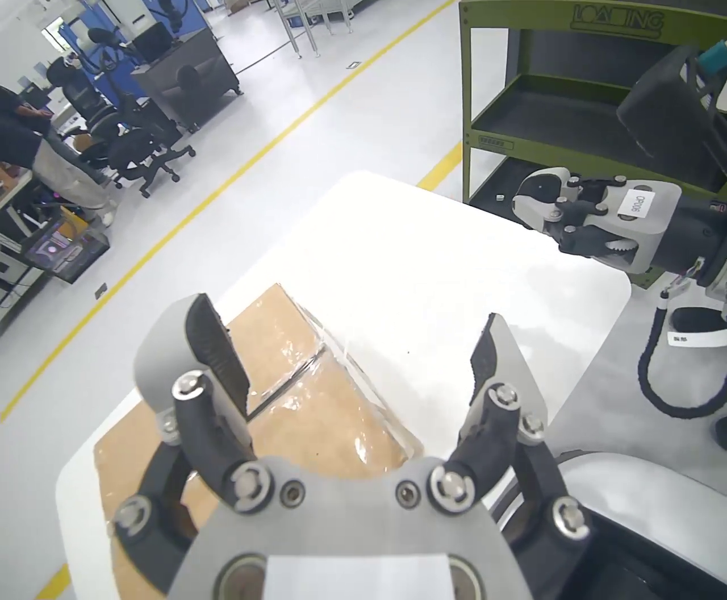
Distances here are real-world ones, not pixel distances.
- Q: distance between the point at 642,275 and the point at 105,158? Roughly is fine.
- 402cm
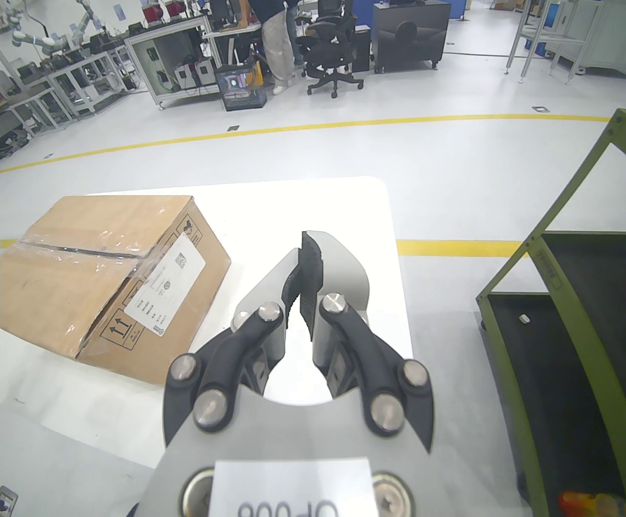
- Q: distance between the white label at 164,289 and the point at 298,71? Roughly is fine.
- 376cm
